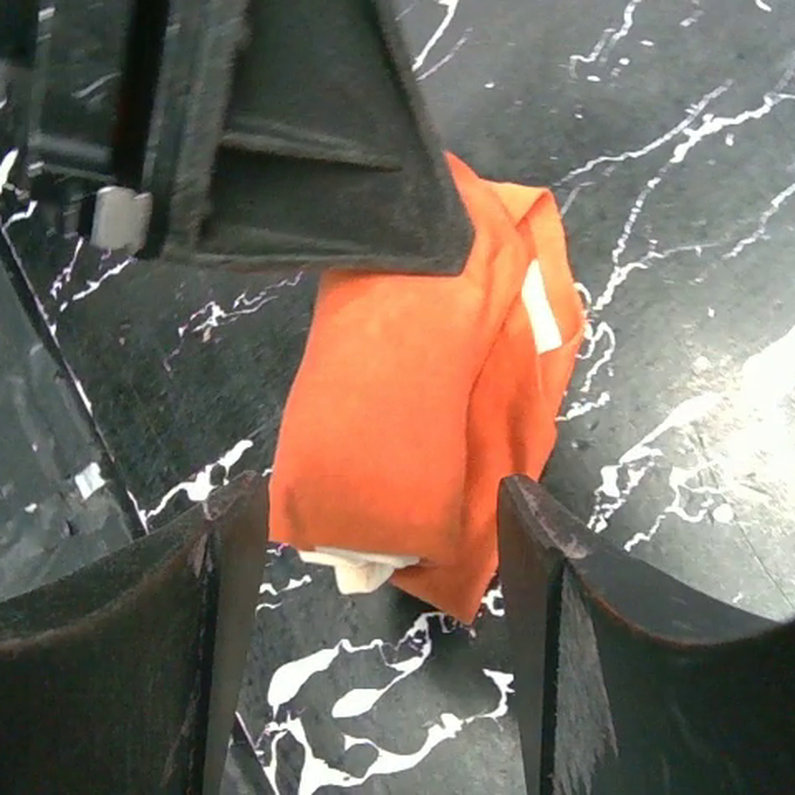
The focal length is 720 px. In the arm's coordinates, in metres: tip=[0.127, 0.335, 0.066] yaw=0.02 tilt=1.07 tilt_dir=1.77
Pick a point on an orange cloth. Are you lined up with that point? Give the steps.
Orange cloth: at (428, 393)
Going straight down, the gripper lands at: (396, 492)
Gap right in the image ≈ 0.007 m
Gap up in the image ≈ 0.022 m
Image right, in the arm's axes = (cos(yaw), sin(yaw)) = (cos(0.02), sin(0.02)) = (1.000, 0.020)
Image up, in the arm's axes = (-sin(yaw), cos(yaw)) = (-0.020, 1.000)
Move = gap right × image right + gap up × image up = 0.007 × (1.000, 0.020) + 0.022 × (-0.020, 1.000) = (0.007, 0.022) m
Target = tip + move = (0.127, 0.335) + (0.007, 0.022) = (0.134, 0.357) m
Length of the move = √(0.007² + 0.022²) = 0.023 m
Lined up (within 0.02 m)? 0.023 ≥ 0.02, so no
